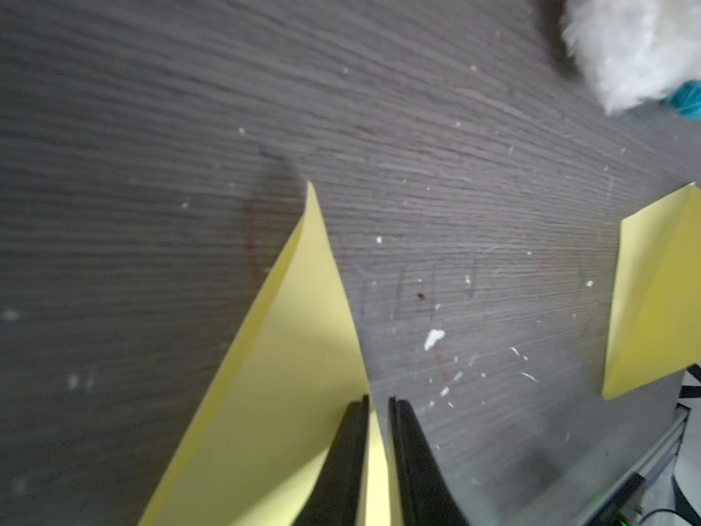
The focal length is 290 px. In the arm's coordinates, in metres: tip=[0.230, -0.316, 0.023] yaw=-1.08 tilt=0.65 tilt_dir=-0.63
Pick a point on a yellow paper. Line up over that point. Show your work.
Yellow paper: pixel (700, 280)
Going straight down, the gripper lands at: (355, 404)
Error right in the picture ≈ 0.275 m
Error up in the picture ≈ 0.006 m
Picture right, in the arm's axes = (cos(yaw), sin(yaw)) = (cos(-1.08), sin(-1.08)) = (0.471, -0.882)
Picture up, in the arm's axes = (-sin(yaw), cos(yaw)) = (0.882, 0.471)
Move = error right × picture right + error up × picture up = 0.275 × (0.471, -0.882) + 0.006 × (0.882, 0.471) = (0.135, -0.240) m
Goal = tip + move = (0.230, -0.316) + (0.135, -0.240) = (0.365, -0.556) m
Distance to move = √(0.135² + (-0.240)²) = 0.275 m
Lined up already (within 0.02 m)? 0.275 ≥ 0.02, so no
